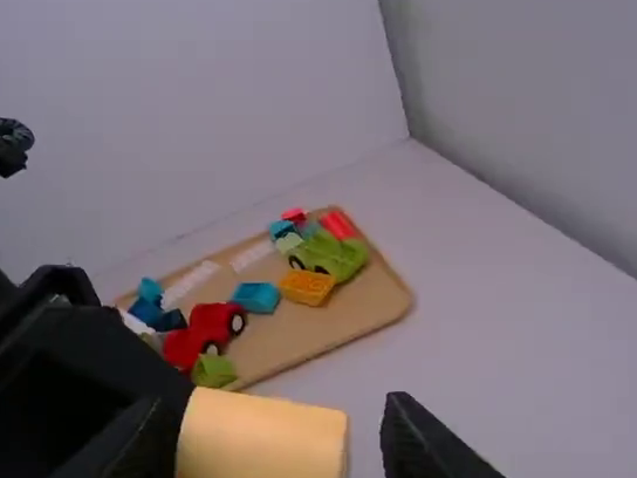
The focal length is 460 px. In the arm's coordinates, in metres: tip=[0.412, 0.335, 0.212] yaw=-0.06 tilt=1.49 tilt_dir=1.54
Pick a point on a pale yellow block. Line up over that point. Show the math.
Pale yellow block: pixel (261, 464)
Spot straight below the gripper: (276, 420)
Error right in the image ~ -0.001 m
Error up in the image ~ -0.014 m
Image right, in the arm's axes = (cos(yaw), sin(yaw)) = (cos(-0.06), sin(-0.06)) = (0.998, -0.060)
Image up, in the arm's axes = (-sin(yaw), cos(yaw)) = (0.060, 0.998)
Move = error right * image right + error up * image up = -0.001 * (0.998, -0.060) + (-0.014) * (0.060, 0.998) = (-0.002, -0.014) m
New position = tip + move = (0.412, 0.335) + (-0.002, -0.014) = (0.410, 0.321) m
Distance to move = sqrt((-0.002)**2 + (-0.014)**2) = 0.014 m
Already lined up (within 0.02 m)? 0.014 < 0.02, so yes
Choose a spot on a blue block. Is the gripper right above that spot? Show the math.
Blue block: pixel (257, 298)
Spot straight below the gripper: (276, 420)
Error right in the image ~ -0.104 m
Error up in the image ~ 0.362 m
Image right, in the arm's axes = (cos(yaw), sin(yaw)) = (cos(-0.06), sin(-0.06)) = (0.998, -0.060)
Image up, in the arm's axes = (-sin(yaw), cos(yaw)) = (0.060, 0.998)
Move = error right * image right + error up * image up = -0.104 * (0.998, -0.060) + 0.362 * (0.060, 0.998) = (-0.082, 0.368) m
New position = tip + move = (0.412, 0.335) + (-0.082, 0.368) = (0.330, 0.703) m
Distance to move = sqrt((-0.082)**2 + 0.368**2) = 0.377 m
Lined up (within 0.02 m)? 0.377 >= 0.02, so no
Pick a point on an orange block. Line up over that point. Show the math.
Orange block: pixel (306, 287)
Spot straight below the gripper: (276, 420)
Error right in the image ~ -0.044 m (measured in the arm's xy plane; from this camera angle, the point appears right of the landing spot)
Error up in the image ~ 0.357 m
Image right, in the arm's axes = (cos(yaw), sin(yaw)) = (cos(-0.06), sin(-0.06)) = (0.998, -0.060)
Image up, in the arm's axes = (-sin(yaw), cos(yaw)) = (0.060, 0.998)
Move = error right * image right + error up * image up = -0.044 * (0.998, -0.060) + 0.357 * (0.060, 0.998) = (-0.022, 0.359) m
New position = tip + move = (0.412, 0.335) + (-0.022, 0.359) = (0.390, 0.694) m
Distance to move = sqrt((-0.022)**2 + 0.359**2) = 0.360 m
Already lined up (within 0.02 m)? 0.360 >= 0.02, so no
